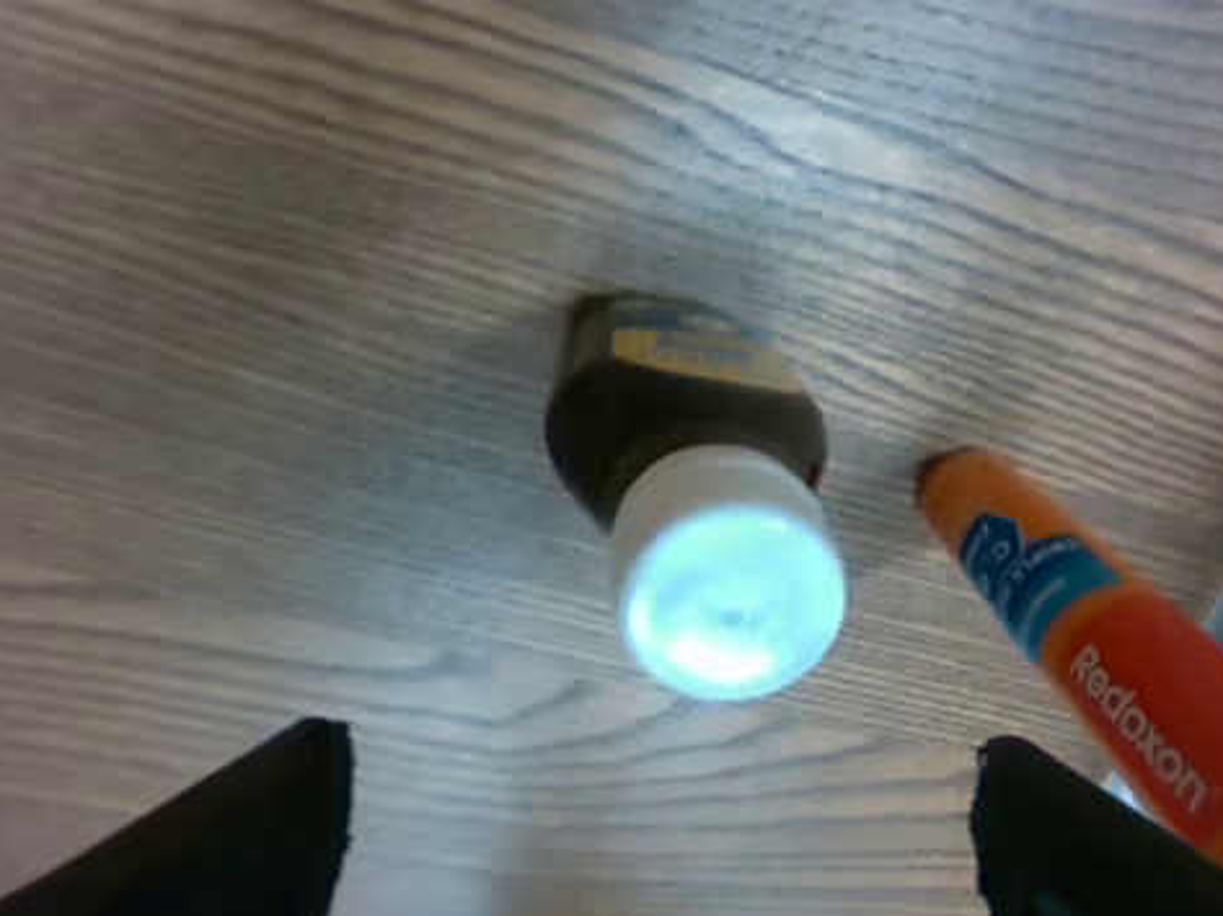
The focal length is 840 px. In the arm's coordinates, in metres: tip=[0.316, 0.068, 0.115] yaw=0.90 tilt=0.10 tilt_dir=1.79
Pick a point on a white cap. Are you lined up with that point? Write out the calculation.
White cap: pixel (727, 573)
Going straight down, the gripper lands at: (645, 685)
Error right in the picture ≈ 0.010 m
Error up in the picture ≈ 0.017 m
Picture right, in the arm's axes = (cos(yaw), sin(yaw)) = (cos(0.90), sin(0.90)) = (0.622, 0.783)
Picture up, in the arm's axes = (-sin(yaw), cos(yaw)) = (-0.783, 0.622)
Move = error right · picture right + error up · picture up = 0.010 · (0.622, 0.783) + 0.017 · (-0.783, 0.622) = (-0.007, 0.018) m
Target = tip + move = (0.316, 0.068) + (-0.007, 0.018) = (0.309, 0.086) m
Length of the move = √((-0.007)² + 0.018²) = 0.019 m
Lined up (within 0.02 m)? 0.019 < 0.02, so yes
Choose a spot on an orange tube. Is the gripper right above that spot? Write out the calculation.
Orange tube: pixel (1221, 754)
Going straight down, the gripper lands at: (645, 685)
Error right in the picture ≈ 0.084 m
Error up in the picture ≈ -0.016 m
Picture right, in the arm's axes = (cos(yaw), sin(yaw)) = (cos(0.90), sin(0.90)) = (0.622, 0.783)
Picture up, in the arm's axes = (-sin(yaw), cos(yaw)) = (-0.783, 0.622)
Move = error right · picture right + error up · picture up = 0.084 · (0.622, 0.783) + (-0.016) · (-0.783, 0.622) = (0.065, 0.056) m
Target = tip + move = (0.316, 0.068) + (0.065, 0.056) = (0.381, 0.124) m
Length of the move = √(0.065² + 0.056²) = 0.086 m
Lined up (within 0.02 m)? 0.086 ≥ 0.02, so no
